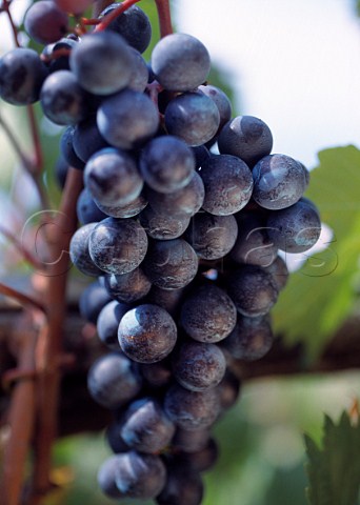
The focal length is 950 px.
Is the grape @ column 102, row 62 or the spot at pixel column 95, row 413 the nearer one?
the grape @ column 102, row 62
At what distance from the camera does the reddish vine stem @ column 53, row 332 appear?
12.1 inches
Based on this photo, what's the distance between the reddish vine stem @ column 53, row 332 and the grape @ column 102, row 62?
4.9 inches
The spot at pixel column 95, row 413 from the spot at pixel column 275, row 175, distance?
5.6 inches
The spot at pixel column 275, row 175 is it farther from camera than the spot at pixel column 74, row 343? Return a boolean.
false
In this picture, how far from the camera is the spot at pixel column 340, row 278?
13.2 inches
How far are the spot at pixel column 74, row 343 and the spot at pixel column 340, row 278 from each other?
3.8 inches
